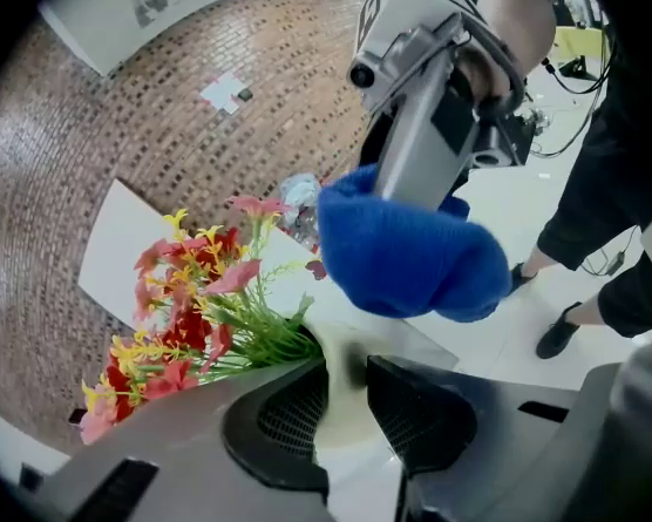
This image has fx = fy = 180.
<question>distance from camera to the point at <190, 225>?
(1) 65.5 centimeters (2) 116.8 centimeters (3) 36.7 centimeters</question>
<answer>(2)</answer>
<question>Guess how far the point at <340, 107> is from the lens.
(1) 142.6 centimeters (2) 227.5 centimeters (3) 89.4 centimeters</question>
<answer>(1)</answer>
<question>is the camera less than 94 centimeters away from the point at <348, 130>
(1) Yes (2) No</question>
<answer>(2)</answer>
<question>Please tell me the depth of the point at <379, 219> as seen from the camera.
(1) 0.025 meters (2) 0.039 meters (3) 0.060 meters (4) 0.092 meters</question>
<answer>(3)</answer>
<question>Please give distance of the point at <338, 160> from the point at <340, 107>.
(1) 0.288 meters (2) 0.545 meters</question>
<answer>(2)</answer>
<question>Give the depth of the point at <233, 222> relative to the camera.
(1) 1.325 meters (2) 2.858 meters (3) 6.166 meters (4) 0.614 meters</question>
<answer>(1)</answer>
